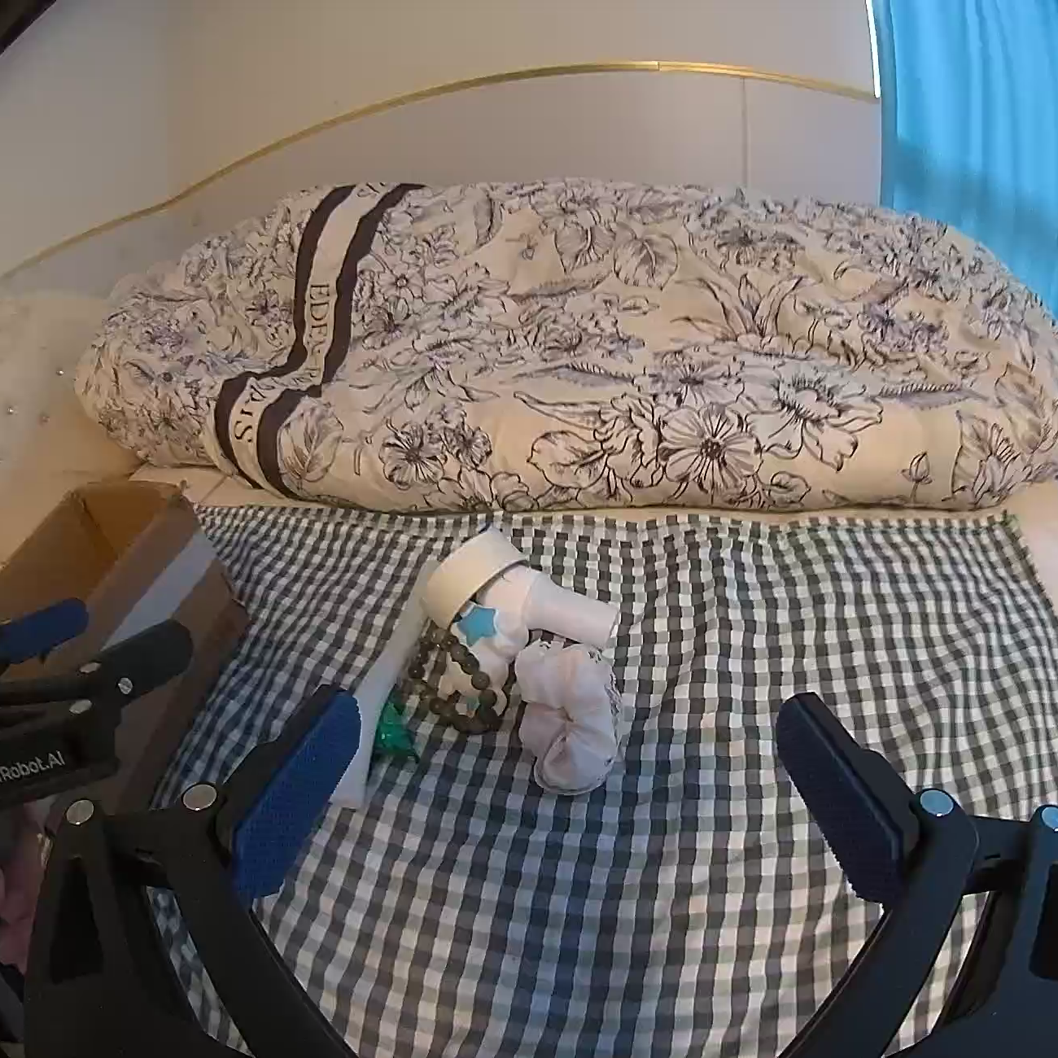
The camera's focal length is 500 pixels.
What's the distance from my viewpoint to the white cloth located at (568, 688)? Tell me briefly.
Approximately 27.7 cm.

Looking at the white cloth located at (568, 688), how wide is it? Tell me briefly.
Close to 5.5 cm.

how far the flowered quilt located at (550, 343) from the white cloth located at (568, 688)
Tell me briefly.
Roughly 40.0 cm in a straight line.

What's the z-distance of the flowered quilt located at (550, 343) from the camera? Tell me briefly.
It's roughly 53.2 cm from the lens.

